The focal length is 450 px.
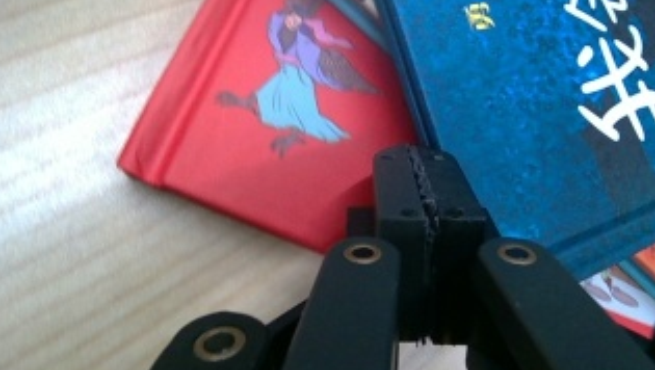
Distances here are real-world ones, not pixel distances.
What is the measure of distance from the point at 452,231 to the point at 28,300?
0.282 ft

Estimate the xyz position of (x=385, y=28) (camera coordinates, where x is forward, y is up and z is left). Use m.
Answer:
(0.096, 0.034, -0.013)

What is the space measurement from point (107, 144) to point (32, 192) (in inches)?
0.68

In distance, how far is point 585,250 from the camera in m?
0.10

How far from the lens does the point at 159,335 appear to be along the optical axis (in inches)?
4.03

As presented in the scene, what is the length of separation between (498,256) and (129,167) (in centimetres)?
7.4

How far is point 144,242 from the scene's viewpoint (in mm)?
105

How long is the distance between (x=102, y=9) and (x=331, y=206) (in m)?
0.07

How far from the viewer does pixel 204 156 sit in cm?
10.0

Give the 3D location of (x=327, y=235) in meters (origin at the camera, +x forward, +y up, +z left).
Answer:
(0.105, -0.012, 0.000)

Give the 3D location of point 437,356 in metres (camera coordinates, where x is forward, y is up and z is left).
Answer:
(0.120, -0.046, -0.030)

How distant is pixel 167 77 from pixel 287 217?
4.0 centimetres

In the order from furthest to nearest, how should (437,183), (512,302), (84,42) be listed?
1. (84,42)
2. (437,183)
3. (512,302)

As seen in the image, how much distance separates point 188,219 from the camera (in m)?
0.11

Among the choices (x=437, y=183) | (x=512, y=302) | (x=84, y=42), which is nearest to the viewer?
(x=512, y=302)

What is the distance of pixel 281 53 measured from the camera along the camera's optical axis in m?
0.11

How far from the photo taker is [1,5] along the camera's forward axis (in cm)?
10.4

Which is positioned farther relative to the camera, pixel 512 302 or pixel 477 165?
pixel 477 165

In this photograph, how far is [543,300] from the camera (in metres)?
0.06

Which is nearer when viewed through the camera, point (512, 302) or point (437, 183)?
point (512, 302)

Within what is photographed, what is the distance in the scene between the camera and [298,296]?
11.2 cm

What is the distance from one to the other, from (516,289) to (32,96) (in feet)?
0.34

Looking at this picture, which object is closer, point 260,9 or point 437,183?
point 437,183
